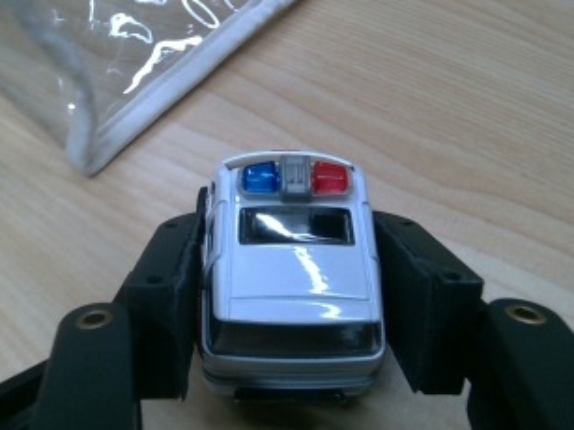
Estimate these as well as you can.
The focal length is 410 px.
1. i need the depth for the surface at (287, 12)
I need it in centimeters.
Approx. 17.4 cm
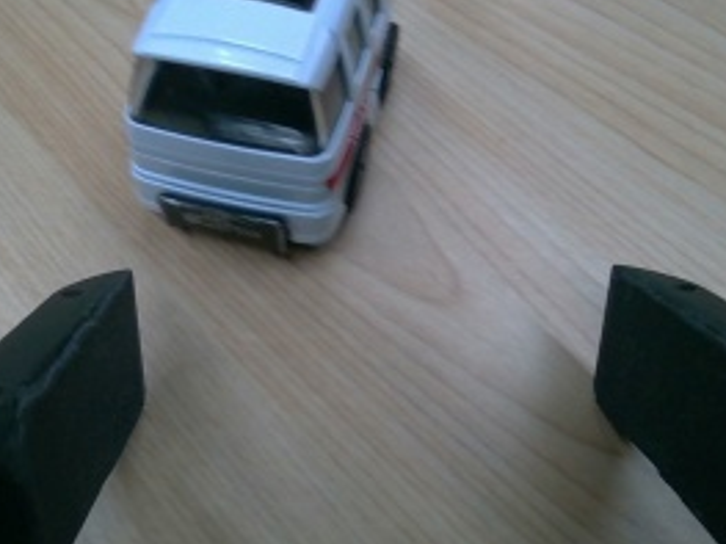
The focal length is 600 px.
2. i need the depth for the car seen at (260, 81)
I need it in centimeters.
Approx. 9.4 cm
